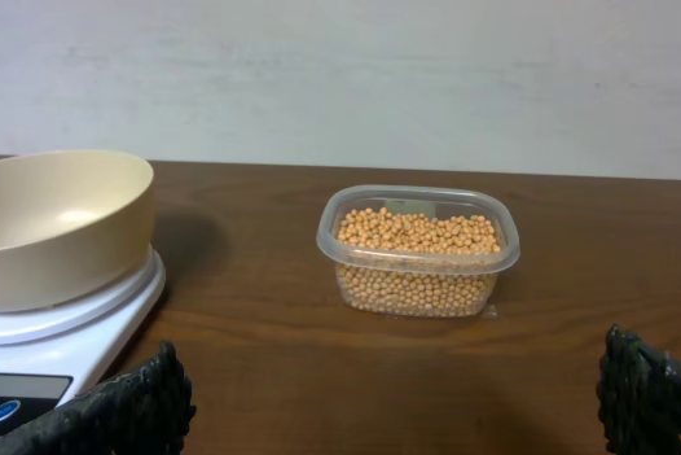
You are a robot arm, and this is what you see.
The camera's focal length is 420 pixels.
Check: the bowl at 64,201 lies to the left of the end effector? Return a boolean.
True

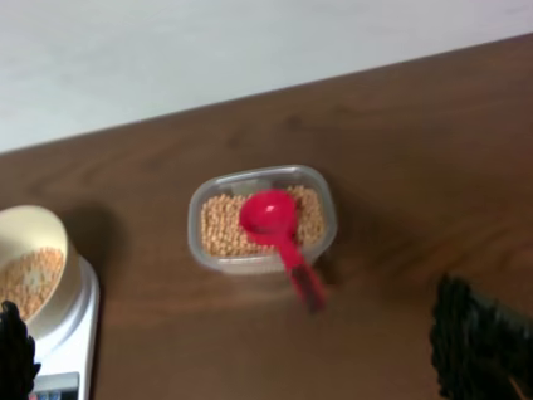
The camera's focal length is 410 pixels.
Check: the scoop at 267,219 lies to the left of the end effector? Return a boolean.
False

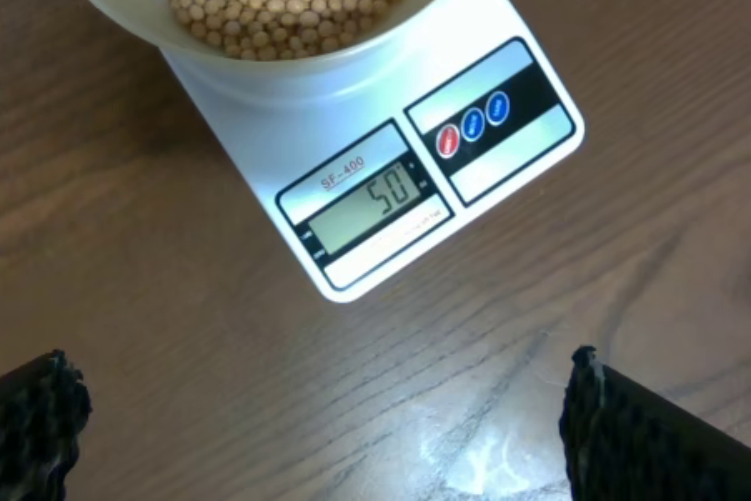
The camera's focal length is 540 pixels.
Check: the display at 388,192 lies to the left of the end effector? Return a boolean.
False

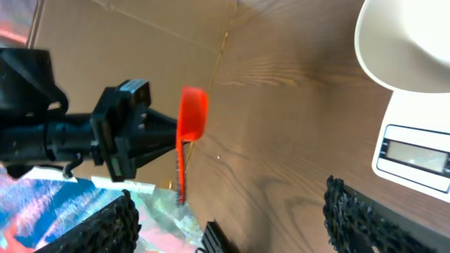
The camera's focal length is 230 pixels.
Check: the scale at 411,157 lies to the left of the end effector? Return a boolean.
False

